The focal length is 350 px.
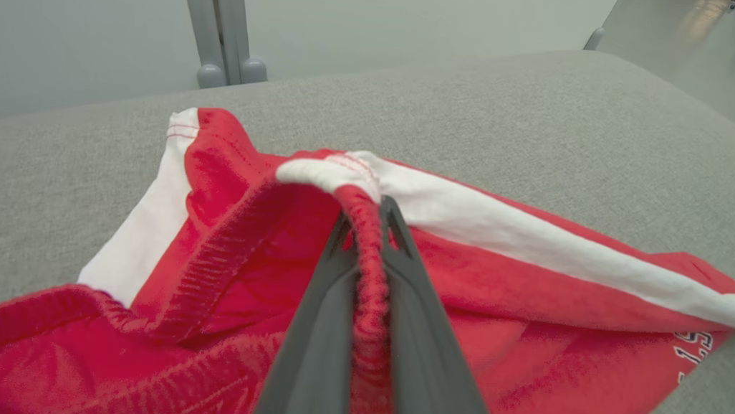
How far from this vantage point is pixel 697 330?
180mm

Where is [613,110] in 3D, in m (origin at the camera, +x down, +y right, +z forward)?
(-0.098, 0.251, 0.351)

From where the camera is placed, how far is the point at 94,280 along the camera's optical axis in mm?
148

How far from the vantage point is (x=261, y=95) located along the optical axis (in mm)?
287

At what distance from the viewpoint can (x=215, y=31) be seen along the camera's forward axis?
49.7 centimetres

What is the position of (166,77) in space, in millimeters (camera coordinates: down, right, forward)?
(-198, -306, 511)

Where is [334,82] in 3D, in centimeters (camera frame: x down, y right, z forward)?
(-11.6, -3.0, 31.8)

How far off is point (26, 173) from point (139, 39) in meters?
0.355

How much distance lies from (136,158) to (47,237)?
0.066 metres

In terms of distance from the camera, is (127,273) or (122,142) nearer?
(127,273)

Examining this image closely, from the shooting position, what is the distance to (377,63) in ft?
2.194

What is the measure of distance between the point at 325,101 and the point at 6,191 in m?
0.213

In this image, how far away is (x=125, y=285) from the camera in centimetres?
15.0

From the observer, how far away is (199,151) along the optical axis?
177 mm

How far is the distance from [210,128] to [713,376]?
295mm

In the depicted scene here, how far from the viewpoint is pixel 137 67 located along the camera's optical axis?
1.578 feet

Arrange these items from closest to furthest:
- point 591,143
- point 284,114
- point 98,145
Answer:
point 98,145 < point 284,114 < point 591,143

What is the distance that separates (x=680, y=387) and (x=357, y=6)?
60.7 centimetres

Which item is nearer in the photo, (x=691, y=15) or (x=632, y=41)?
(x=632, y=41)

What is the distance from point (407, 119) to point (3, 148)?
0.913ft

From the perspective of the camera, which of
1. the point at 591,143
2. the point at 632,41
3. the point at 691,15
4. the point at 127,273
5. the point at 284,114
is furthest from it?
the point at 691,15

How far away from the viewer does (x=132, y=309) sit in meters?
0.143

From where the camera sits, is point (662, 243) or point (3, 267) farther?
point (662, 243)
